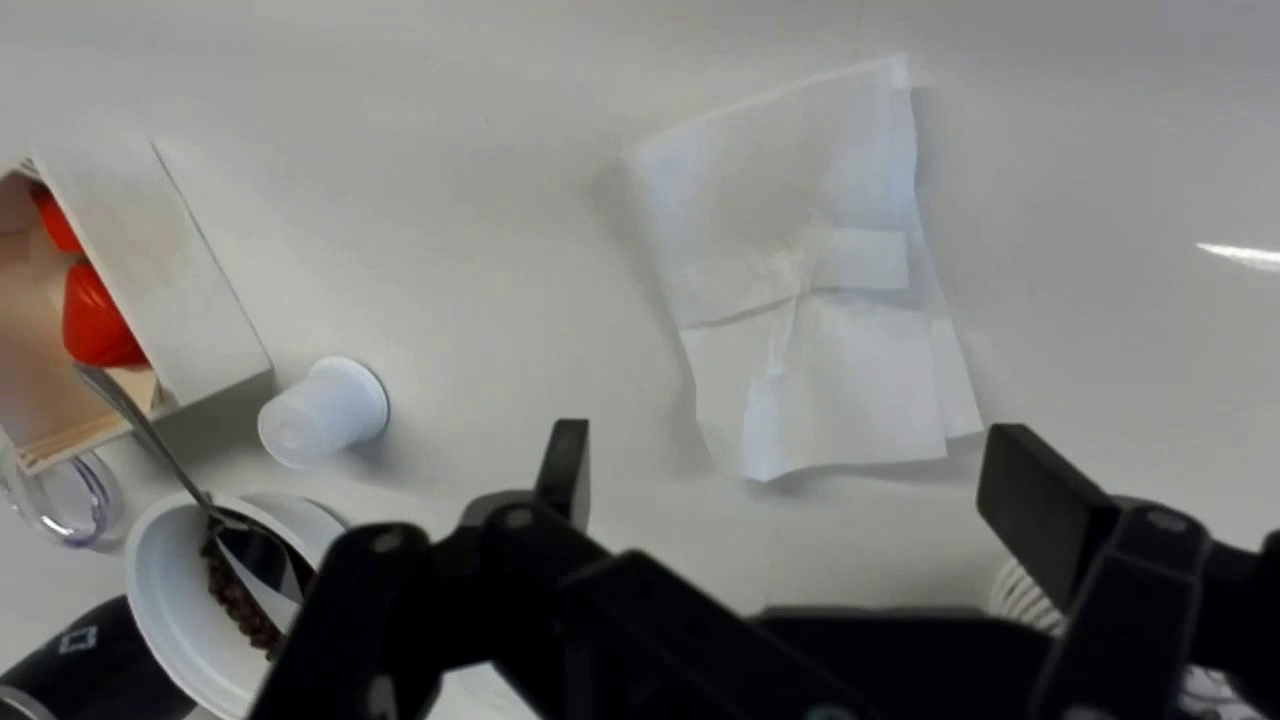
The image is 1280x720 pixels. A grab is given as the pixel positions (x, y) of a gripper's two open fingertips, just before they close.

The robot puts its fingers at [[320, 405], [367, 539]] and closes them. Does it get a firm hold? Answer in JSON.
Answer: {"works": false, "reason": "finger_hits_object"}

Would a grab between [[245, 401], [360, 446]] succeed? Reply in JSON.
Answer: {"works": false, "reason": "blocked"}

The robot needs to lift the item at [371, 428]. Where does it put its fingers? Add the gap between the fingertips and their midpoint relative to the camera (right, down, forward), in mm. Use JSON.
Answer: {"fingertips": [[302, 358], [363, 459]], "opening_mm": 62, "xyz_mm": [-164, 25, 387]}

